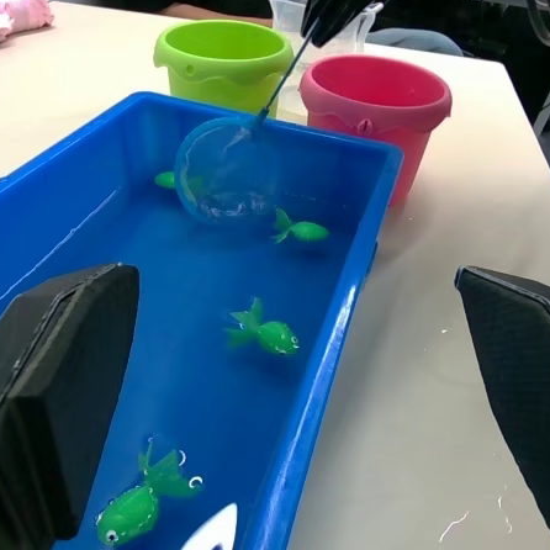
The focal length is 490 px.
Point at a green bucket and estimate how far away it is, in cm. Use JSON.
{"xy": [229, 63], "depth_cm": 35.5}
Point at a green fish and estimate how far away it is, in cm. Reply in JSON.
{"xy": [131, 513], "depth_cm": 17.8}
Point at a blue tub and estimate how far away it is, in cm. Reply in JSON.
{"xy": [84, 205], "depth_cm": 30.8}
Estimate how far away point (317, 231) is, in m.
0.323
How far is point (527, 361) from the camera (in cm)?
7.6
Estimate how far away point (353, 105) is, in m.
0.319
